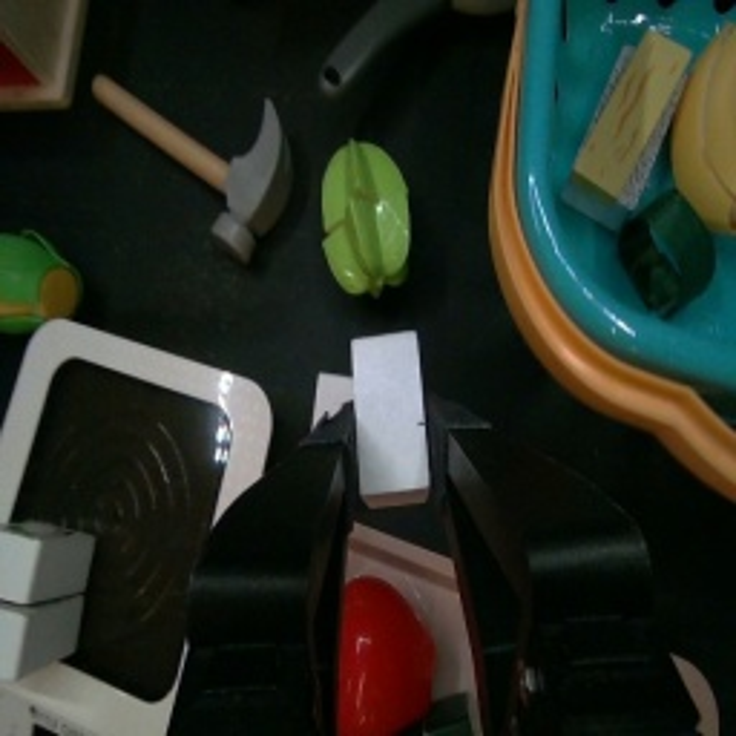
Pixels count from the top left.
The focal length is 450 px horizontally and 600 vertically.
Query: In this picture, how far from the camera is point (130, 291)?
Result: approx. 26.8 centimetres
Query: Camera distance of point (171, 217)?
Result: approx. 27.5 centimetres
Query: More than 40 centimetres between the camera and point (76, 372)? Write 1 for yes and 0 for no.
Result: 0
